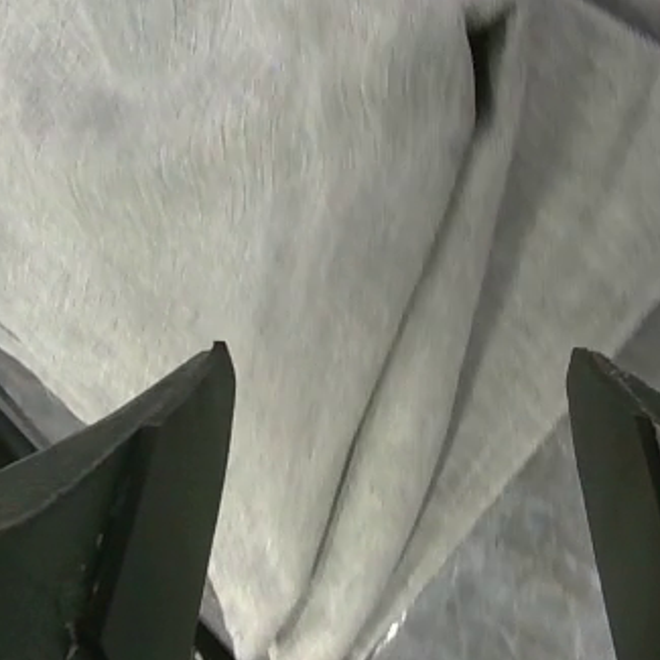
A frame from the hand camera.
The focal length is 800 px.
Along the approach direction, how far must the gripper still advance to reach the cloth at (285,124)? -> 99 mm
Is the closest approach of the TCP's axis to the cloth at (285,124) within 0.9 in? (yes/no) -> no
